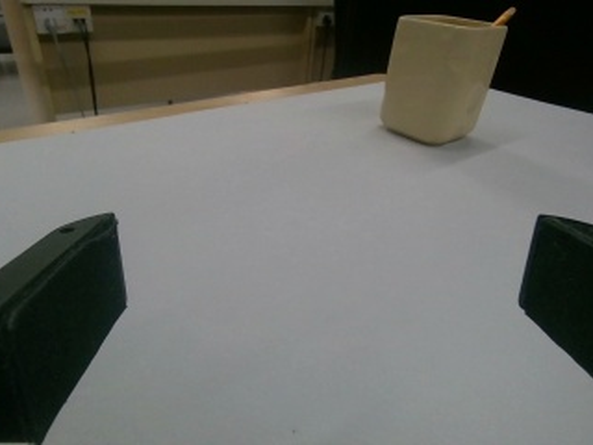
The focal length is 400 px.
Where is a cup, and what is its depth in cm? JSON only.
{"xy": [441, 76], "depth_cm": 37.1}
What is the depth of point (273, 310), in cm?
20.4
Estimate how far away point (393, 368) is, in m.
0.180
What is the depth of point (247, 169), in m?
0.337
